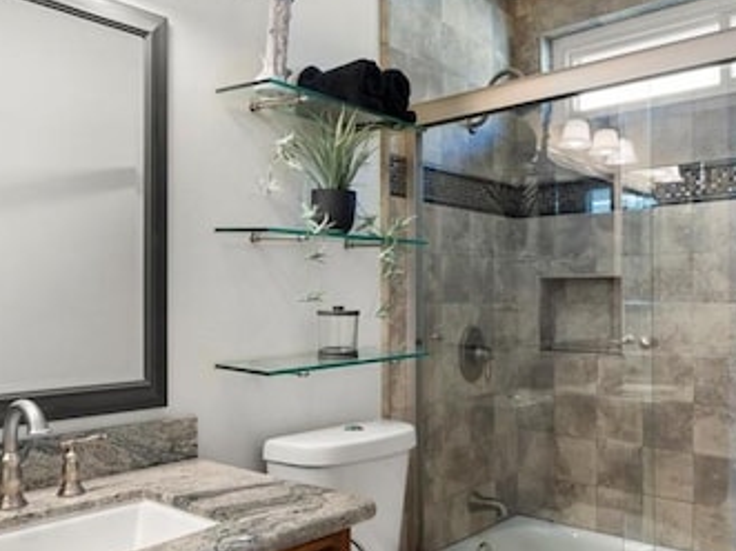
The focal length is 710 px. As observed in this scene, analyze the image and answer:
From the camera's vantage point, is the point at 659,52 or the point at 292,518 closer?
the point at 292,518

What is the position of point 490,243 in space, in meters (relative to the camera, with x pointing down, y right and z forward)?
(-0.11, 0.43, 2.51)

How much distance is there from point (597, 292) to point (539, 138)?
1.82ft

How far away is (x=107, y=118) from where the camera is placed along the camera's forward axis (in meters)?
1.55

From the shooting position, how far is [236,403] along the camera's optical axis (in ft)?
5.90

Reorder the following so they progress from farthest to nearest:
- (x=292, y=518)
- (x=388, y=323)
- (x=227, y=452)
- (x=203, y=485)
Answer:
(x=388, y=323), (x=227, y=452), (x=203, y=485), (x=292, y=518)

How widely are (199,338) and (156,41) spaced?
2.28 ft

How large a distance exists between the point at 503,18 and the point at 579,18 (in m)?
0.30

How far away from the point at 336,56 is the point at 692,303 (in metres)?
1.47

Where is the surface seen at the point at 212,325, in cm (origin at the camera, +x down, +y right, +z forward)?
(13, -38, 175)

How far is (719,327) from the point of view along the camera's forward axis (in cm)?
241

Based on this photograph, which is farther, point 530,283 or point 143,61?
point 530,283

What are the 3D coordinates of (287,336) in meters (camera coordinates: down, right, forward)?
(0.17, -0.22, 1.95)

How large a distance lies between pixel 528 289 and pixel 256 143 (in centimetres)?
115

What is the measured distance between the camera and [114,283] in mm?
1554

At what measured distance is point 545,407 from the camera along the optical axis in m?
2.58

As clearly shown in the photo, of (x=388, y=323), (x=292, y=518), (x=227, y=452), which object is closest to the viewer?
(x=292, y=518)

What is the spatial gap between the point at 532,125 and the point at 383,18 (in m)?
0.59

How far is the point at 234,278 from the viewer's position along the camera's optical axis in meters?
1.81

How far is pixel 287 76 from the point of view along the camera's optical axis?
1.85m

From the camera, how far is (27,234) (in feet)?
4.66

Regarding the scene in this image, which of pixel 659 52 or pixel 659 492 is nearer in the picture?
pixel 659 52

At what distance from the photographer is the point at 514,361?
2547 millimetres
